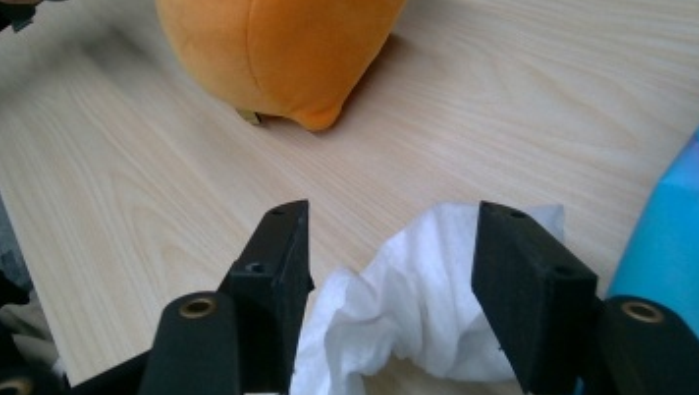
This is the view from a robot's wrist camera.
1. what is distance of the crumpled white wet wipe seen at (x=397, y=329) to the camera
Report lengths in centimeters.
12.4
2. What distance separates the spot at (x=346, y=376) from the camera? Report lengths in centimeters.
11.5
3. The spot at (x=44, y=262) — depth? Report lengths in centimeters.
24.2
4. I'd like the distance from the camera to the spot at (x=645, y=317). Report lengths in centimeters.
6.5
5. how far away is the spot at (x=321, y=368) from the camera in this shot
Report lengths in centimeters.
12.0
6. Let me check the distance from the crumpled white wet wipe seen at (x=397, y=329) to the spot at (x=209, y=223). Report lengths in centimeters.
13.0
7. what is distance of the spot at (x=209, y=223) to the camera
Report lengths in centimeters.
21.8
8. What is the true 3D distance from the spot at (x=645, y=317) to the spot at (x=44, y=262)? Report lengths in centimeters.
28.3
